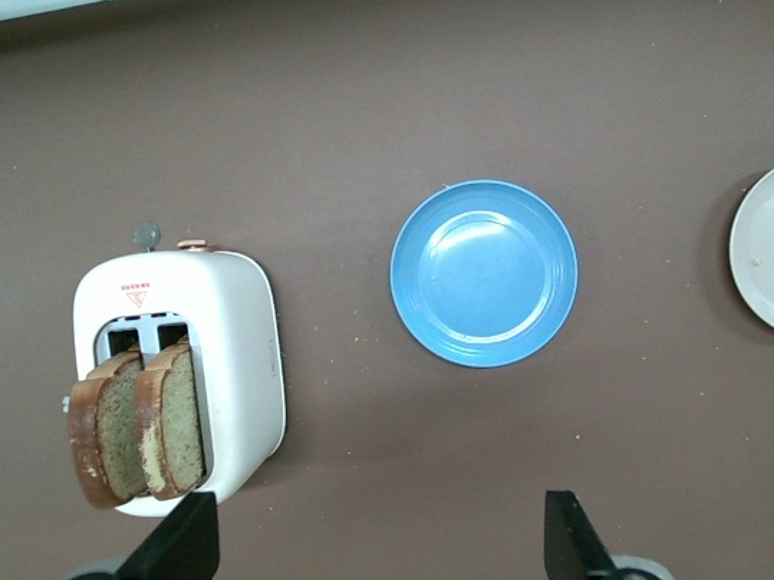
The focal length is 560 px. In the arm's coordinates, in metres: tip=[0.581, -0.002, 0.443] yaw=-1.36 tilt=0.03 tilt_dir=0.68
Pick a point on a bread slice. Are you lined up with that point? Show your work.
Bread slice: at (102, 412)
Going straight down, the gripper lands at: (414, 326)
Gap right in the image ≈ -0.219 m
Gap up in the image ≈ -0.034 m
Image right, in the arm's axes = (cos(yaw), sin(yaw)) = (cos(-1.36), sin(-1.36)) = (0.209, -0.978)
Image up, in the arm's axes = (-sin(yaw), cos(yaw)) = (0.978, 0.209)
Move = gap right × image right + gap up × image up = -0.219 × (0.209, -0.978) + (-0.034) × (0.978, 0.209) = (-0.079, 0.207) m
Target = tip + move = (0.581, -0.002) + (-0.079, 0.207) = (0.502, 0.205) m
Length of the move = √((-0.079)² + 0.207²) = 0.222 m
Lined up (within 0.02 m)? 0.222 ≥ 0.02, so no
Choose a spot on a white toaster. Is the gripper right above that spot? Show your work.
White toaster: at (157, 297)
Going straight down, the gripper lands at: (414, 326)
Gap right in the image ≈ -0.207 m
Gap up in the image ≈ 0.043 m
Image right, in the arm's axes = (cos(yaw), sin(yaw)) = (cos(-1.36), sin(-1.36)) = (0.209, -0.978)
Image up, in the arm's axes = (-sin(yaw), cos(yaw)) = (0.978, 0.209)
Move = gap right × image right + gap up × image up = -0.207 × (0.209, -0.978) + 0.043 × (0.978, 0.209) = (-0.001, 0.211) m
Target = tip + move = (0.581, -0.002) + (-0.001, 0.211) = (0.580, 0.209) m
Length of the move = √((-0.001)² + 0.211²) = 0.211 m
Lined up (within 0.02 m)? 0.211 ≥ 0.02, so no
